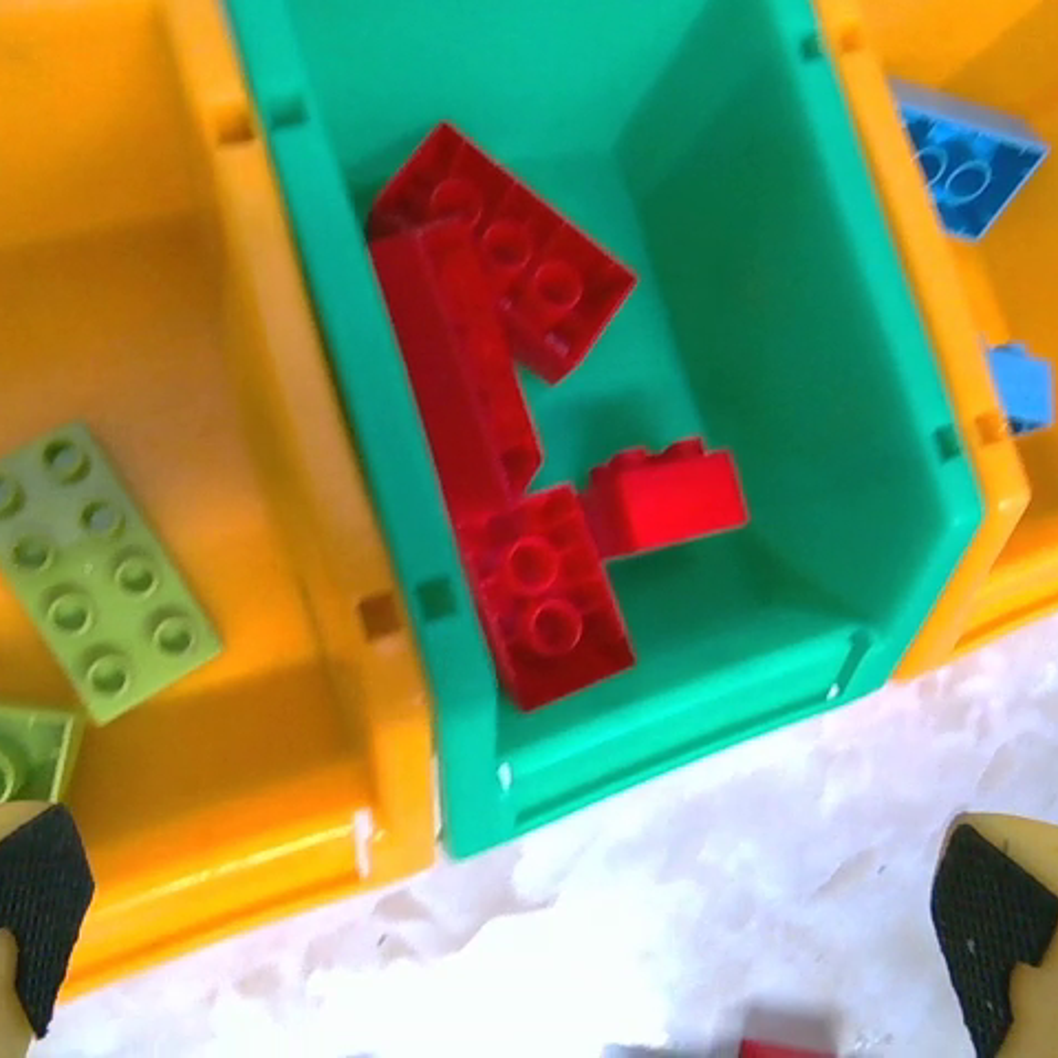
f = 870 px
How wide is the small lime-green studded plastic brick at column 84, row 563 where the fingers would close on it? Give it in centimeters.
3.1 centimeters
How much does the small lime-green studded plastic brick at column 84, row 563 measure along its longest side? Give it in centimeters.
6.3 centimeters
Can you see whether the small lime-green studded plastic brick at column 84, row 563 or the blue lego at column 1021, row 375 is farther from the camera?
the blue lego
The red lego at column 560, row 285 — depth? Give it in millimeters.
222 millimeters
